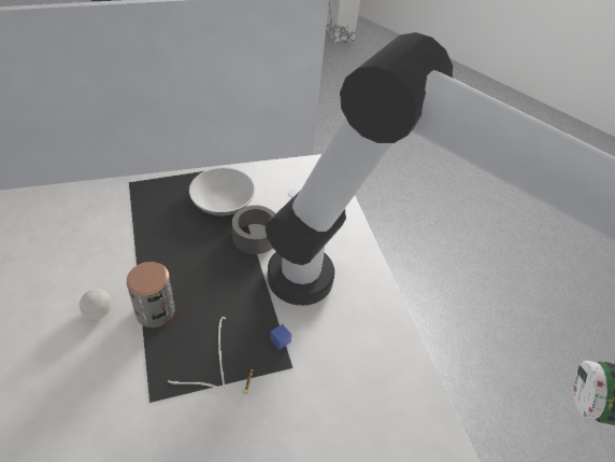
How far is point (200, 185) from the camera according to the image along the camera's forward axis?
1.17 metres

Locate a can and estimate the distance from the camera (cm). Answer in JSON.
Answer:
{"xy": [151, 294], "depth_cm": 85.6}

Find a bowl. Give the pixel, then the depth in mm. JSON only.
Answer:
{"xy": [222, 191], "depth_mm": 1187}

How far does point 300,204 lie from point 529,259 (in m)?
1.84

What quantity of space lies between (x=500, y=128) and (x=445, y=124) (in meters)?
0.06

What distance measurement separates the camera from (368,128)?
63.7 cm

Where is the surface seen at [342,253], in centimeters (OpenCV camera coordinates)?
(7.3, 4.7, 109.5)

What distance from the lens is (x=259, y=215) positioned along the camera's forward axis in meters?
1.11

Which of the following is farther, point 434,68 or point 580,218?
point 434,68

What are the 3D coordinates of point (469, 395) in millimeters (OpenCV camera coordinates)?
(576, 586, 1901)

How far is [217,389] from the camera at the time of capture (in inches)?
34.22

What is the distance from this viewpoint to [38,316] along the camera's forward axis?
3.049ft

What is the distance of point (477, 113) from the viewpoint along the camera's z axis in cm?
57.8

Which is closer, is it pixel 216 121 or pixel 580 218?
pixel 580 218

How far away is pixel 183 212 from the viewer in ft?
3.73

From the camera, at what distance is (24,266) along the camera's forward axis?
100.1 cm

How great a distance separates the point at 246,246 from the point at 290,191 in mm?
220

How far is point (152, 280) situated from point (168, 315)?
0.293ft

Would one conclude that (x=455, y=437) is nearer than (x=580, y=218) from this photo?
No
